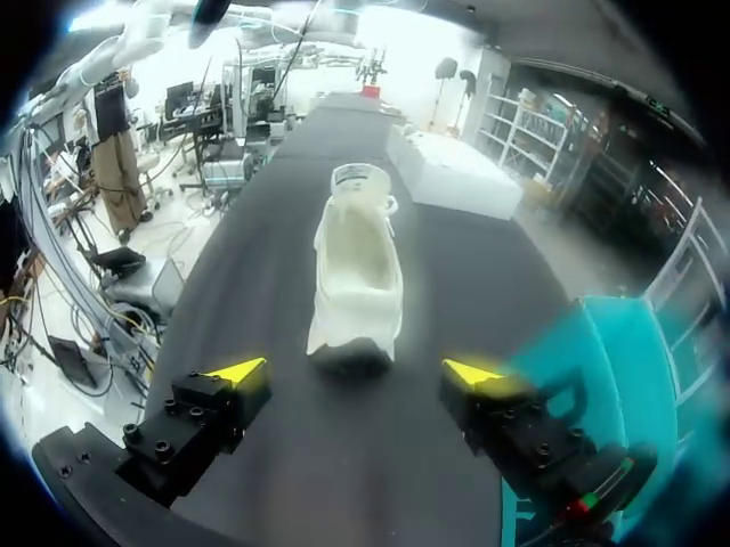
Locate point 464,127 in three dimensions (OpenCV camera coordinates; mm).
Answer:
(2204, -3063, 3882)

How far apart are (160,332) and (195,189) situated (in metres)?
1.687

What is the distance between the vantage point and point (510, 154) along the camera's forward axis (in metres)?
3.152

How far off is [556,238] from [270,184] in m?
3.257

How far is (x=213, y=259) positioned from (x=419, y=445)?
359 mm

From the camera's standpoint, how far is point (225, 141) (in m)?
1.649

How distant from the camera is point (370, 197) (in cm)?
22.6

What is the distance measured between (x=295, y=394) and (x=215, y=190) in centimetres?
214.8

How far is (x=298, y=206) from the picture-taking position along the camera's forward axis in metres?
0.430

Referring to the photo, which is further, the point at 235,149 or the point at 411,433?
the point at 235,149

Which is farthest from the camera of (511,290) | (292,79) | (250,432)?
(292,79)

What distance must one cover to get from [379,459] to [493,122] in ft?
17.726

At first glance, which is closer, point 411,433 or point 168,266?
point 411,433

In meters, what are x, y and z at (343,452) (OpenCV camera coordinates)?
(-0.012, 0.164, 0.179)

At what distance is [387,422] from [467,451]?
98 millimetres

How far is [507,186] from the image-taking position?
0.472 metres

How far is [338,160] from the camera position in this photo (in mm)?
622

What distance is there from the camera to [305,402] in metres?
0.208

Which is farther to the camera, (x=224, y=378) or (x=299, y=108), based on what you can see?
(x=299, y=108)

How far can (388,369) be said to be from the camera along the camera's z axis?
0.802 ft

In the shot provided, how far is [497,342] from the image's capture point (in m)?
0.283

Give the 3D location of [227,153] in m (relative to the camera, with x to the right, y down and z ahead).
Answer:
(-1.098, -1.044, 1.633)

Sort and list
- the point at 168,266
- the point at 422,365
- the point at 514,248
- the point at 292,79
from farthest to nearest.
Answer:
the point at 292,79 → the point at 168,266 → the point at 514,248 → the point at 422,365
